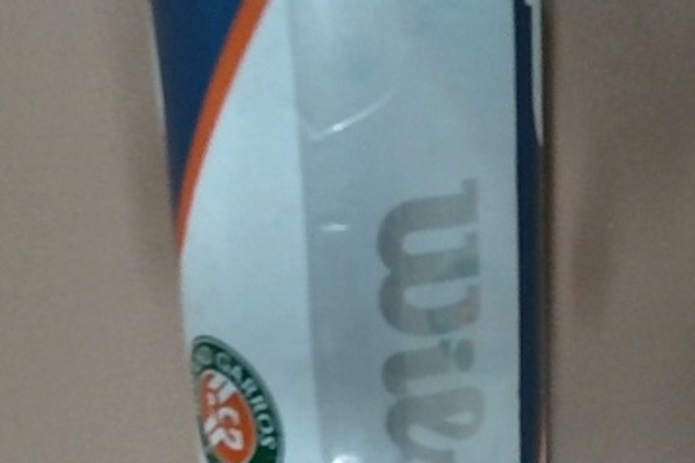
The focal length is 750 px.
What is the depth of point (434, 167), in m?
0.120
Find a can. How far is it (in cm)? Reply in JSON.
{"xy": [355, 276], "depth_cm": 12.1}
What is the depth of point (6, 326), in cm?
20.4
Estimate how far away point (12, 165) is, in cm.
19.3
